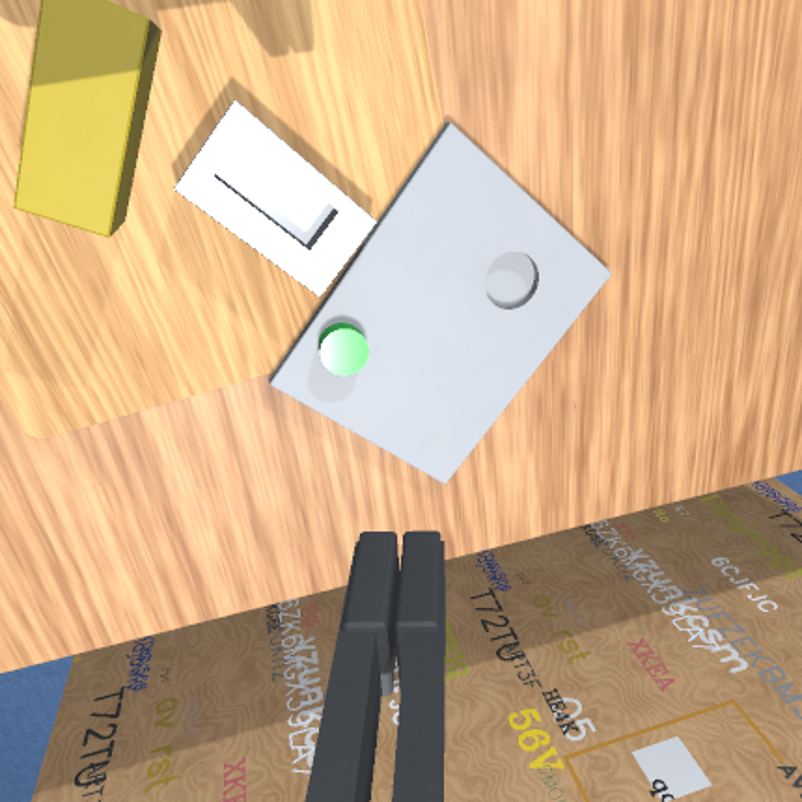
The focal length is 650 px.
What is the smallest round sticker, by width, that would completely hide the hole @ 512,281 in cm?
2.9

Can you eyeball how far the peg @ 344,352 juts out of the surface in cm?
1.0

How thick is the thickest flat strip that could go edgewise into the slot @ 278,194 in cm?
2.1

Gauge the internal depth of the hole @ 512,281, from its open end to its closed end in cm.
0.6

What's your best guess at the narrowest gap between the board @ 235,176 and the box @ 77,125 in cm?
1.6

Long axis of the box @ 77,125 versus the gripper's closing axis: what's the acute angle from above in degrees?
67

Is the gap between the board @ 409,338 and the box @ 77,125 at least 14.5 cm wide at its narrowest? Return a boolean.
False

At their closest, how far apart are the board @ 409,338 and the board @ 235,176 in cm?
0.4

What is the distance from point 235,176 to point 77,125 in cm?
6.6

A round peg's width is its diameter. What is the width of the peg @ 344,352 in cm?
2.3

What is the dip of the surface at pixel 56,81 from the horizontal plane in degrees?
0

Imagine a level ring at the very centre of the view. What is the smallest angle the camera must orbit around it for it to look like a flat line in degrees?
64

